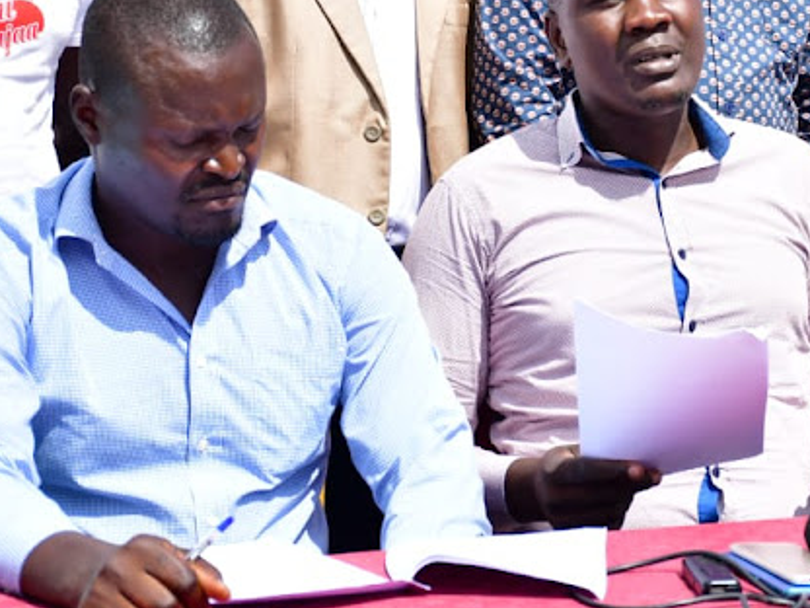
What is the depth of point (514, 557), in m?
2.826
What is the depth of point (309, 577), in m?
2.719
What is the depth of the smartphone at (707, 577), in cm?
279.3
